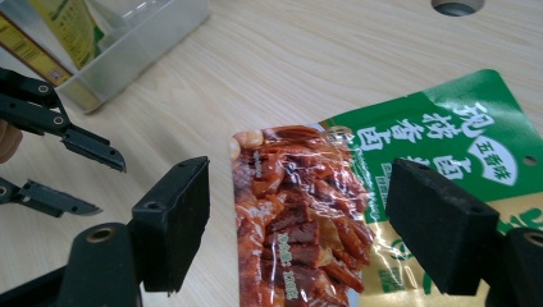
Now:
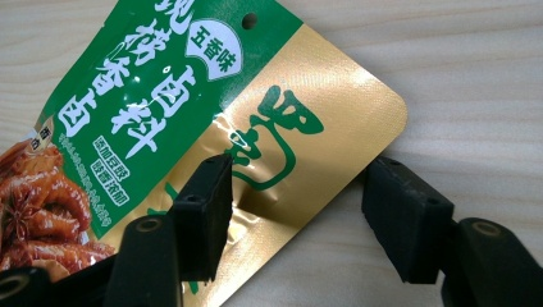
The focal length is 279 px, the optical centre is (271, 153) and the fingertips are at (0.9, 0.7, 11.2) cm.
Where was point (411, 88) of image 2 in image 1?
out of view
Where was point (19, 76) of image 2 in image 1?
[314, 83]
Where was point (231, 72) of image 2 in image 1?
[503, 182]
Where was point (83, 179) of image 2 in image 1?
[367, 182]
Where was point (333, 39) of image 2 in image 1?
out of view
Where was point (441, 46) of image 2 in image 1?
out of view
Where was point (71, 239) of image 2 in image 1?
[345, 211]
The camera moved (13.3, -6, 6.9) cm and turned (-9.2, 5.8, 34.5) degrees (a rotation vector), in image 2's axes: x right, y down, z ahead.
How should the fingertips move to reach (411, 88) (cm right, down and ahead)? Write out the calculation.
Match in image 1: out of view, so can't triangulate
Depth ≈ 10.8 cm
Right of the camera = (x - centre x) × depth / focal length = (411 - 271) × 10.8 / 279 = 5.4 cm
Down from the camera = (y - centre y) × depth / focal length = (88 - 153) × 10.8 / 279 = -2.5 cm
Offset = (right, down, depth) - fingertips = (5.4, -2.5, 10.8) - (0.9, 0.7, 11.2) = (4.5, -3.2, -0.4) cm
Would closing now pinch that exact spot? no
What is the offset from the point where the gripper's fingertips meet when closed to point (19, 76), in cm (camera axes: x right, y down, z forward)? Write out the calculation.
Match in image 1: (314, 83)
Lens distortion: small
Corrected for the turn = (314, 83) rotated by (9.2, -5.8, -34.5) degrees = (225, 31)
Shift in x = 225 - 19 = 206 px
Pixels from centre = 225 - 271 = -46 px
Depth = (focal length × move right - pixels from centre × move ahead) / shift = (279 × 13.3 - (-46) × 6.9) / 206 = (3710.7 - (-317.4)) / 206 = 4028.1 / 206 = 19.6 cm
Right of the camera = (x - centre x) × depth / focal length = (19 - 271) × 19.6 / 279 = -17.7 cm
Down from the camera = (y - centre y) × depth / focal length = (76 - 153) × 19.6 / 279 = -5.4 cm
Offset = (right, down, depth) - fingertips = (-17.7, -5.4, 19.6) - (0.9, 0.7, 11.2) = (-18.6, -6.1, 8.4) cm
Would closing now pinch that exact spot? no
